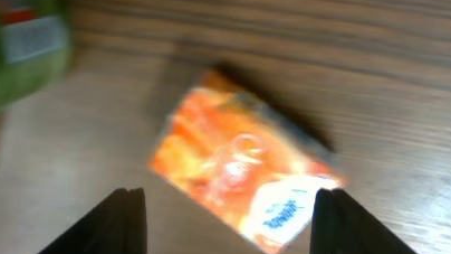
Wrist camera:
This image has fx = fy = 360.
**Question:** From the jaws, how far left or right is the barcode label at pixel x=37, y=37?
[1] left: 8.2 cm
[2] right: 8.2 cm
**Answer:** 1

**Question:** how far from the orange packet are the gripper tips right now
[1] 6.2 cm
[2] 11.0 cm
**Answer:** 1

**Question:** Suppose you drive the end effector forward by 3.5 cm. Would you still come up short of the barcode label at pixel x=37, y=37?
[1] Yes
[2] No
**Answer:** 1

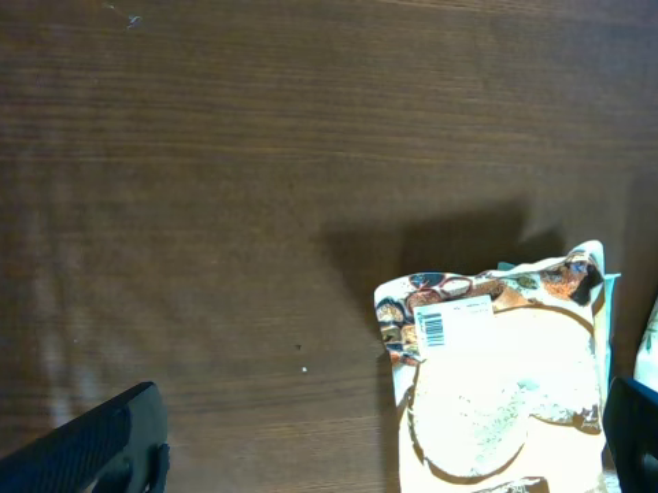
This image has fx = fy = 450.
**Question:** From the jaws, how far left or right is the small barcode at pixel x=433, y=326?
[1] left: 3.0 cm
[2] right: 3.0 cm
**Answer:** 2

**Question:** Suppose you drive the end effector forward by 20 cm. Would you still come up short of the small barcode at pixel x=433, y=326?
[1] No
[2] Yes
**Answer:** 1

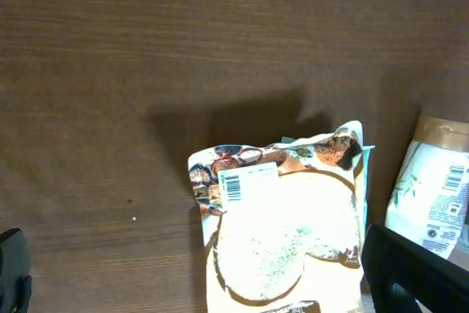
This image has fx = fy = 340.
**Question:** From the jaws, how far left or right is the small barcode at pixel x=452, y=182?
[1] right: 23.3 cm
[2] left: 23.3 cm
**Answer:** 1

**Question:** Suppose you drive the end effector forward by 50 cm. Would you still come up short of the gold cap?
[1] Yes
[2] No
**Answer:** 2

